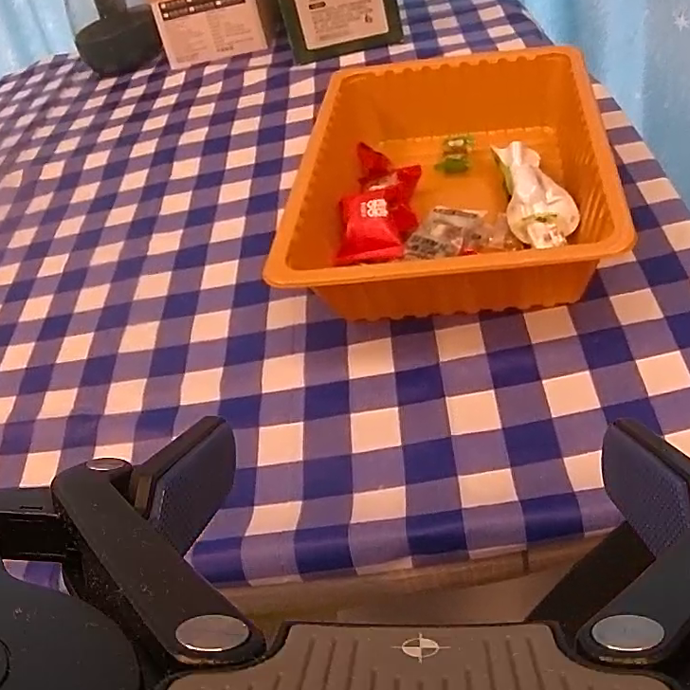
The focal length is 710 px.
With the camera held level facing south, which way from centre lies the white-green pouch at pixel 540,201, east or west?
West

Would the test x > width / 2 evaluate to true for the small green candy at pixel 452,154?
Yes

